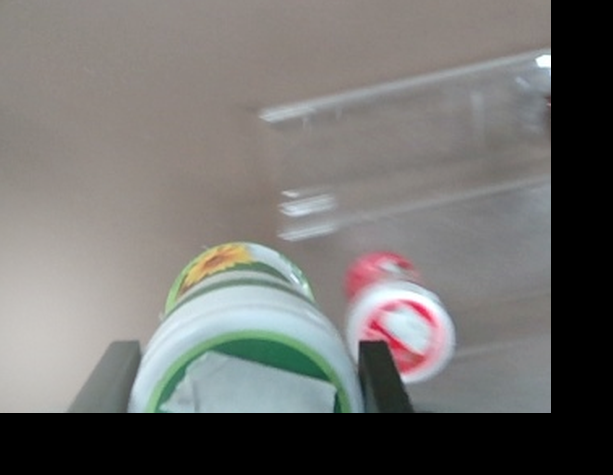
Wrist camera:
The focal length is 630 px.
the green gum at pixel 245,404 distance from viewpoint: 13.6 cm
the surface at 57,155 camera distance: 52.0 cm
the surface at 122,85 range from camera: 50.5 cm
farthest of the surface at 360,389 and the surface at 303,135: the surface at 303,135
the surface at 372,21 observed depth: 48.6 cm
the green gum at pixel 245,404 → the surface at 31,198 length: 44.2 cm
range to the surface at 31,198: 52.9 cm
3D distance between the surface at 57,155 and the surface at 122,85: 8.1 cm
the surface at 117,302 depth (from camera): 54.4 cm
